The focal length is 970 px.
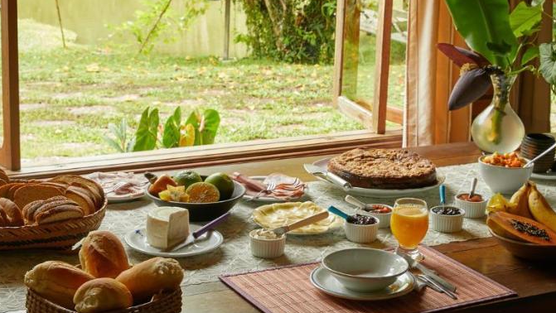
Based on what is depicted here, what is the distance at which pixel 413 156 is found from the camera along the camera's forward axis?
95.2 inches

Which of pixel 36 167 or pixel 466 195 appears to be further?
pixel 36 167

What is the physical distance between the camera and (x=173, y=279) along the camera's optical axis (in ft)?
5.05

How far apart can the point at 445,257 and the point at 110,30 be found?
649 centimetres

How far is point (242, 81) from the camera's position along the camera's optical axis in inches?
288

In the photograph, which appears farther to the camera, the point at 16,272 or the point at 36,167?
the point at 36,167

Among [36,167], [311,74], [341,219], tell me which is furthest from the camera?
[311,74]

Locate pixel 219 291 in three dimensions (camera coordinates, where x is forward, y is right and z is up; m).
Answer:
(1.71, -0.10, -0.24)

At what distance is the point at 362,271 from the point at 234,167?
0.82 meters

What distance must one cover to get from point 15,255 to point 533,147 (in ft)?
4.44

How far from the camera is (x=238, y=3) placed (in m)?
7.73

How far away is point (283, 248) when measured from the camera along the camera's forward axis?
189 cm

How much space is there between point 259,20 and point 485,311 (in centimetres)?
617

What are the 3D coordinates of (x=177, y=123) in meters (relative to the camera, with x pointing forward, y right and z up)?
(4.21, -0.43, 0.14)

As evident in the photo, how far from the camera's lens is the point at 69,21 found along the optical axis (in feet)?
26.4

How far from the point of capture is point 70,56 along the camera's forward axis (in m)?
7.56

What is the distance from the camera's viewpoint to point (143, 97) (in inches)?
268

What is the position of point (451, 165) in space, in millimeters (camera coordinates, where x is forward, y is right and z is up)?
(2573, 466, -24)

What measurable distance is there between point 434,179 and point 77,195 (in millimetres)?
855

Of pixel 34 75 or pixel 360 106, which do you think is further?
pixel 34 75

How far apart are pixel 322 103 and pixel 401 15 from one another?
11.5 ft

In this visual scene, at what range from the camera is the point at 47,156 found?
5941 millimetres

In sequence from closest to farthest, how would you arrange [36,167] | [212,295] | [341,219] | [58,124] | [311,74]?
[212,295] < [341,219] < [36,167] < [58,124] < [311,74]
